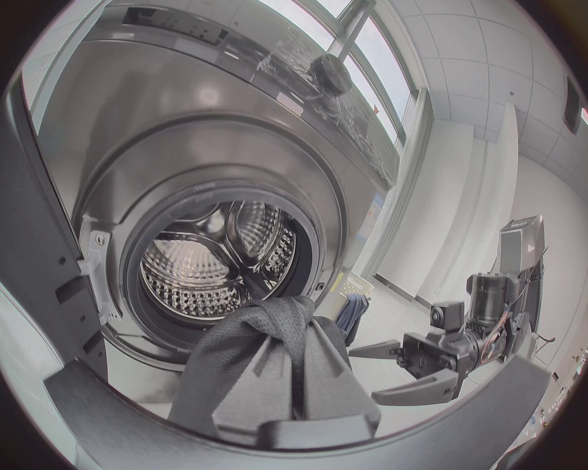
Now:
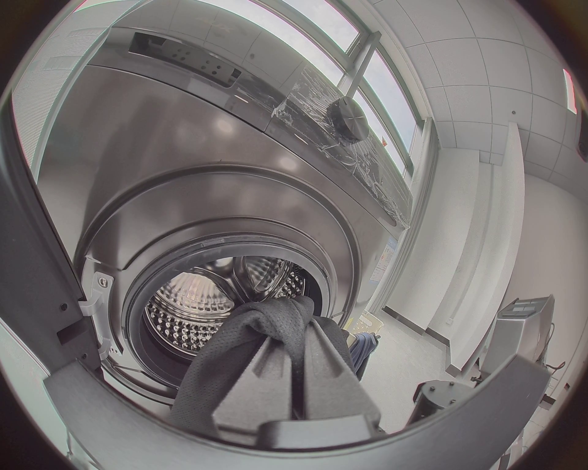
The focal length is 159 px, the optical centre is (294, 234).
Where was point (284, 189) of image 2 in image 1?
[271, 137]
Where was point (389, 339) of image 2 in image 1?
[380, 305]
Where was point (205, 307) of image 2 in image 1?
[201, 275]
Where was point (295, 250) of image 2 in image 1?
[283, 197]
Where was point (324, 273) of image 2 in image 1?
[312, 222]
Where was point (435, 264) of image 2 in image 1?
[425, 233]
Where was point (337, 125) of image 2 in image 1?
[320, 78]
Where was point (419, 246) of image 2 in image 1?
[409, 215]
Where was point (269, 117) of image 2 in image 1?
[255, 70]
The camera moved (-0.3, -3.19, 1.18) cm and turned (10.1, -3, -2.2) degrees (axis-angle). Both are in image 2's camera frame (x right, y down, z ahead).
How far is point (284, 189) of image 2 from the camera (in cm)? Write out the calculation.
Match in image 1: (271, 137)
Lens distortion: too large to triangulate
Estimated depth: about 16.7 cm
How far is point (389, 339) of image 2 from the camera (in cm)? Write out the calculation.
Match in image 1: (380, 305)
Lens distortion: too large to triangulate
Estimated depth: about 123.4 cm
